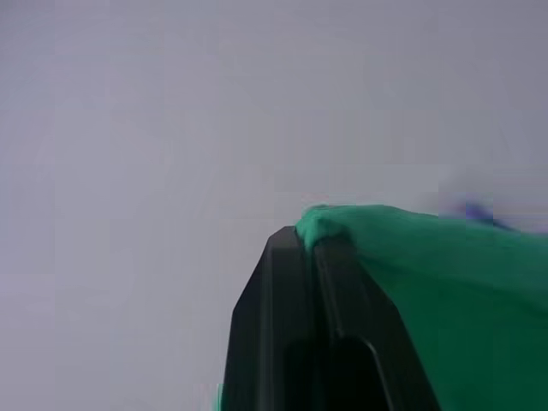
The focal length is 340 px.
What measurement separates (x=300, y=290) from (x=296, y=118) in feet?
1.396

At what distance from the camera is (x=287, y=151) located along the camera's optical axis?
46.2cm

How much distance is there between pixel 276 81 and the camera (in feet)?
1.556

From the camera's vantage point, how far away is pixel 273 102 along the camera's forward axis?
0.471m

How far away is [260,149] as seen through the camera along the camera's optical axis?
1.522 ft

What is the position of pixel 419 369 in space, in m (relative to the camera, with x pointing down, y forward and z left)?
(0.028, 0.058, -0.026)

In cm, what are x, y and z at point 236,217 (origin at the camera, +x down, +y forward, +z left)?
(1.2, 45.4, 4.7)

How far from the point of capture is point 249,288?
70 millimetres

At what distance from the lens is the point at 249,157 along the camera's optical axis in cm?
46.3

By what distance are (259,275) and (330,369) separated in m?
0.023

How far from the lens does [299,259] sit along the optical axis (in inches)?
2.92

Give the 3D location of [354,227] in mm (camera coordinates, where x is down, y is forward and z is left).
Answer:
(5, 84, -21)

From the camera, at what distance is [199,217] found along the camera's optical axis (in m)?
0.457

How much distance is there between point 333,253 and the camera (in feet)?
0.245
